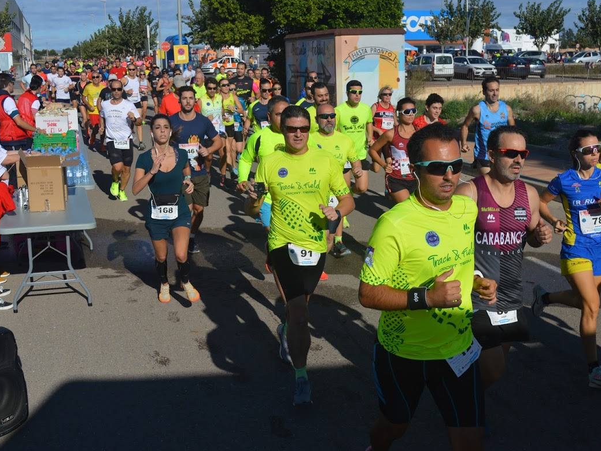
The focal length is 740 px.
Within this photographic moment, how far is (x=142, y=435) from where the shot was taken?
185 inches

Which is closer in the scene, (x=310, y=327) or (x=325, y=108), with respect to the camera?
(x=310, y=327)

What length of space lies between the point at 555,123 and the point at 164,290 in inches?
673

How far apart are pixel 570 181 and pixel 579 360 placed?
144 cm

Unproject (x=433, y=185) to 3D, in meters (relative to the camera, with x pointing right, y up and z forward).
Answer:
(0.60, 0.18, 3.37)

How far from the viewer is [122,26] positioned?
69084 mm

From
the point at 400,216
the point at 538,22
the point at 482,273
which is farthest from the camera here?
the point at 538,22

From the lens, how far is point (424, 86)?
32.8 metres

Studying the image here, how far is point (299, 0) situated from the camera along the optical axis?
31785mm

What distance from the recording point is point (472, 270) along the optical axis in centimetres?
353

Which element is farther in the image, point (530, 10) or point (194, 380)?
point (530, 10)

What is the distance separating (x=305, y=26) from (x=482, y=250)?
29775 mm

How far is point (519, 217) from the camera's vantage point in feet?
14.2

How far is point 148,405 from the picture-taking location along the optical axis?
5.15 m

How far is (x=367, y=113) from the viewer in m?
10.6

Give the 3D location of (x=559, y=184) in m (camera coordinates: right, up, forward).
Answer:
(1.99, 0.31, 5.69)

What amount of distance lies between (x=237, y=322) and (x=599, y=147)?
346cm

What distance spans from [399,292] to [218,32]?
3266 centimetres

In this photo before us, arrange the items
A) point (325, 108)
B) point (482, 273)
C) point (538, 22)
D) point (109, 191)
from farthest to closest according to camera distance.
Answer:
1. point (538, 22)
2. point (109, 191)
3. point (325, 108)
4. point (482, 273)

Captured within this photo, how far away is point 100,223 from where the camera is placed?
443 inches

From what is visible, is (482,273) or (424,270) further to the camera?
(482,273)

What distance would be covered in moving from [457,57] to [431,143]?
150 feet

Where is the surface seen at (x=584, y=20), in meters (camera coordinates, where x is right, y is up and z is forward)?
(24.11, 17.38, 63.03)
